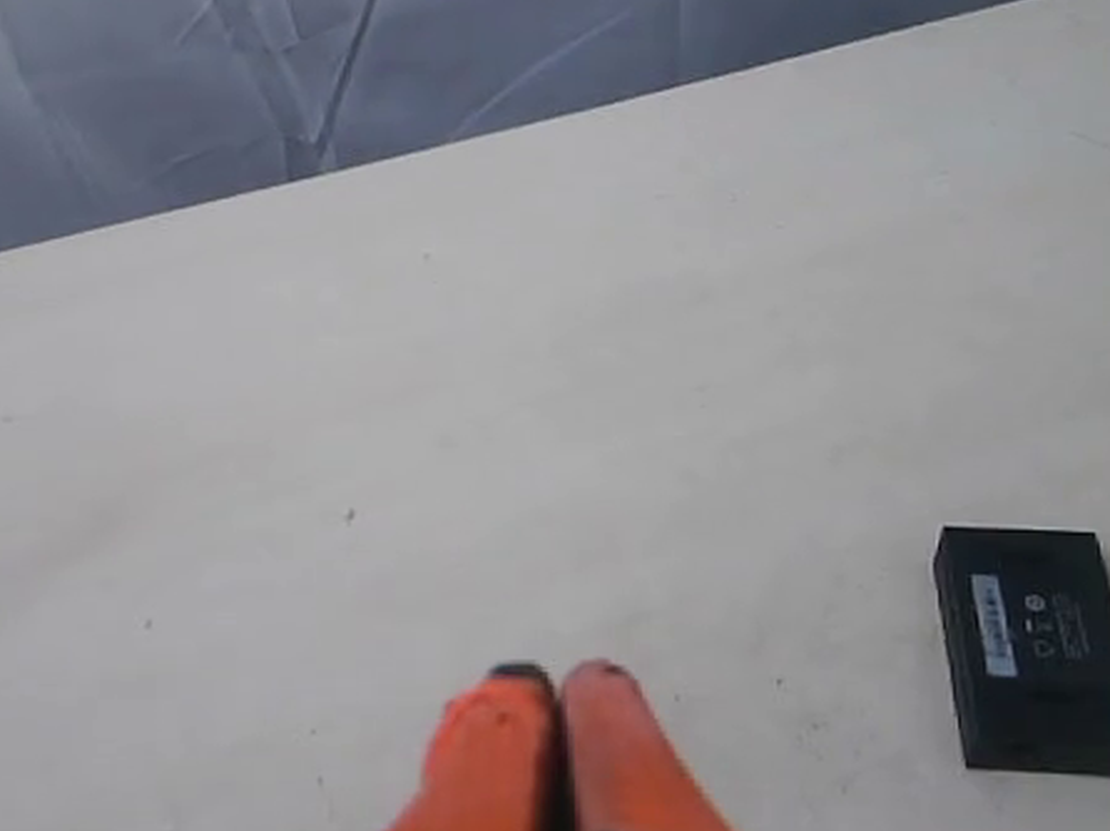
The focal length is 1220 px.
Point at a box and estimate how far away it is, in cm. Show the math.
Location: (1034, 643)
Edges: (1025, 531), (1063, 772)
Size in pixels = √((1063 - 1025)² + (772 - 531)²) = 244 px
True size ≈ 8.4 cm
Distance = focal length · true size / size in pixels = 1220 · 8.4 / 244 = 42.0 cm
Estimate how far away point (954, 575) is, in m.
0.425
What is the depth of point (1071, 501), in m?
0.476
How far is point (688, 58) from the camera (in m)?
0.819
